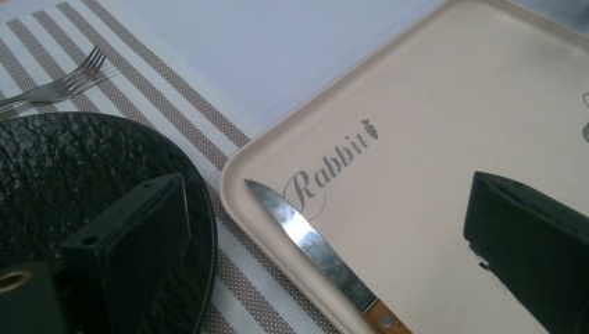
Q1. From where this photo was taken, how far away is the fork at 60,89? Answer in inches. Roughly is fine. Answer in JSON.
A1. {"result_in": 10}

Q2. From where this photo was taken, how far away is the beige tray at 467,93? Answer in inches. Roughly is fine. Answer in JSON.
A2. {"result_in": 10}

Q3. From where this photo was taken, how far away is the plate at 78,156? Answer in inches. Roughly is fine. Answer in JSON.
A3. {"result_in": 8}

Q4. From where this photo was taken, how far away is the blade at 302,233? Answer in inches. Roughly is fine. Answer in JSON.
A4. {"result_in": 7}

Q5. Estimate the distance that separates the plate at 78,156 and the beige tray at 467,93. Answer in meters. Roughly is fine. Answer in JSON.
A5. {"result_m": 0.31}

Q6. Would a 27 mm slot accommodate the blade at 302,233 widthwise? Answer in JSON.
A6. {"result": true}

